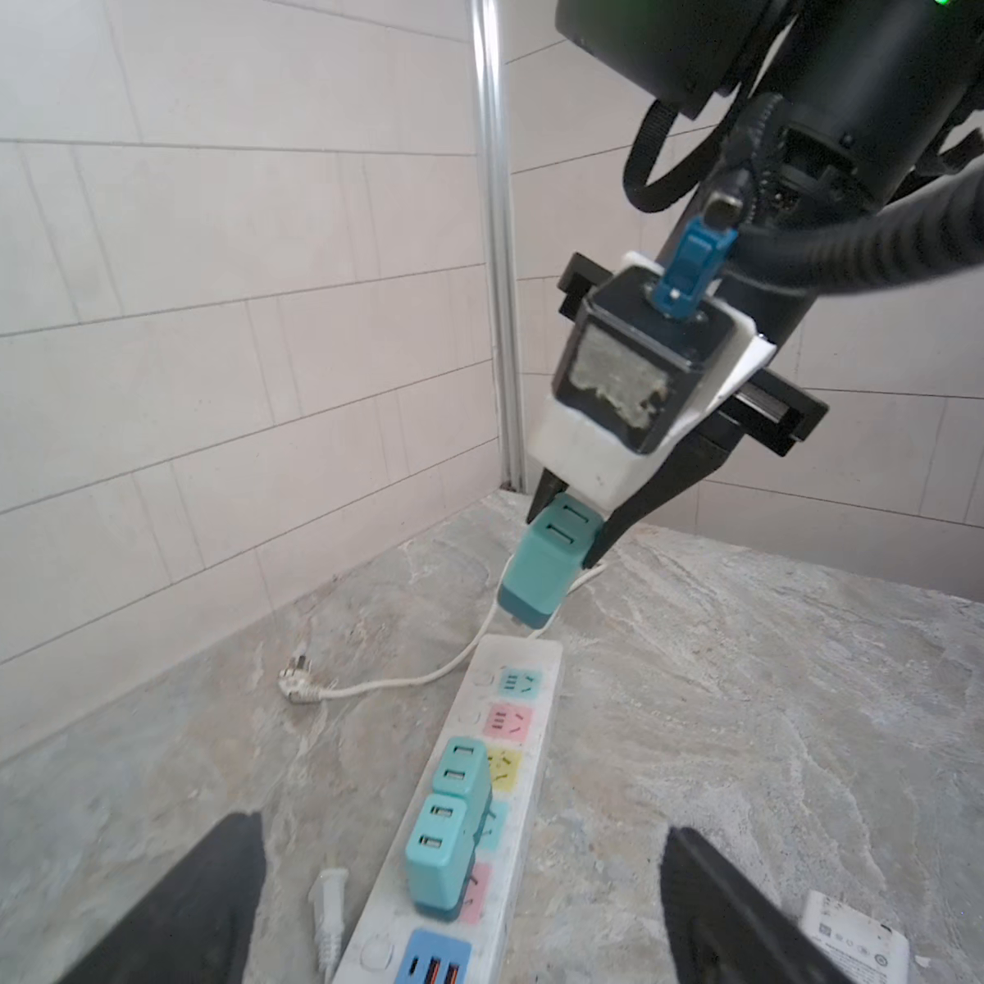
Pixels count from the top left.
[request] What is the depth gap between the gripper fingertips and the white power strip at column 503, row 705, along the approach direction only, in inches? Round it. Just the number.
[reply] 10
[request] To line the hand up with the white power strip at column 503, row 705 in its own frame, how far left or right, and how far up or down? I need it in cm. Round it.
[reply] right: 3, down: 23
